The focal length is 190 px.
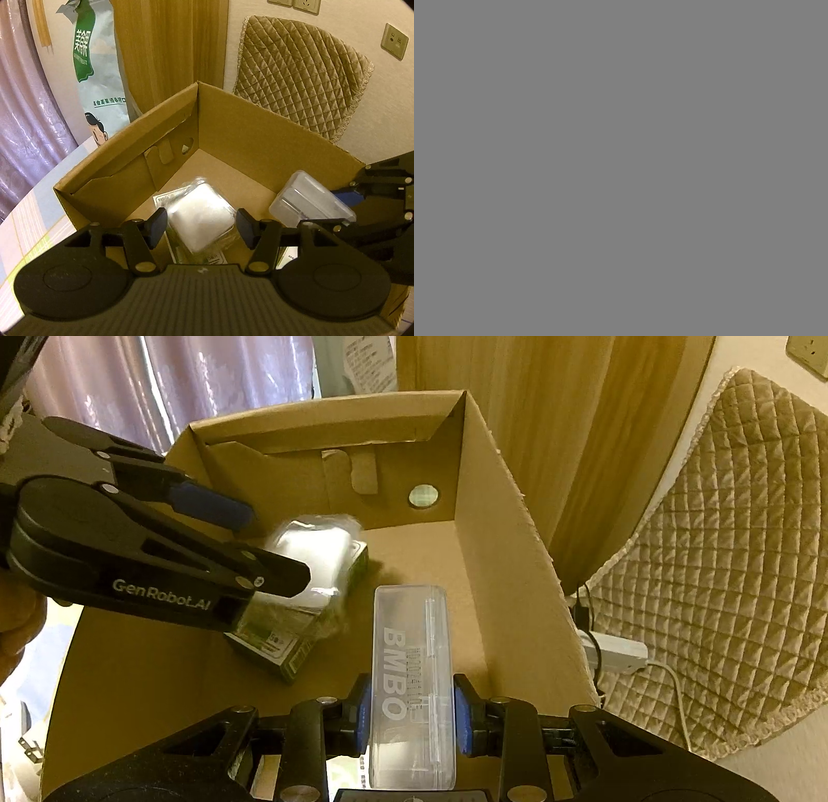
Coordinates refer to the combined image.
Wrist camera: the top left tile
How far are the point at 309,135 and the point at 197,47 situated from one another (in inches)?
19.12

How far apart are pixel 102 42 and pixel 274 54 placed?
0.533 metres

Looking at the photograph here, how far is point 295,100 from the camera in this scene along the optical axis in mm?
537

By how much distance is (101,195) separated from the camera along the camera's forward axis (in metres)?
0.189

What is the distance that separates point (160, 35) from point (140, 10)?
92 millimetres

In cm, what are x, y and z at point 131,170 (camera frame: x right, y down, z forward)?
(-8.2, 0.7, 21.0)

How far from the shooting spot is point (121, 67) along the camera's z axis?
14.8cm

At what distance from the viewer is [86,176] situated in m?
0.159

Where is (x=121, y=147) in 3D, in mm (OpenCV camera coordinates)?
(-81, -17, 180)

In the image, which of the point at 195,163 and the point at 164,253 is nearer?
the point at 164,253

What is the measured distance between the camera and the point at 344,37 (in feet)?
1.153

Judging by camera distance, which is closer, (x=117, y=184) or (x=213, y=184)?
(x=117, y=184)

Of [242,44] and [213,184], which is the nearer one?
[213,184]

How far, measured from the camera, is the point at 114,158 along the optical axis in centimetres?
17.9

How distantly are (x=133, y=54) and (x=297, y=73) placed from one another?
456 mm

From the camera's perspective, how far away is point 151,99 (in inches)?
18.99

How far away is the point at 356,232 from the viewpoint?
0.328 ft
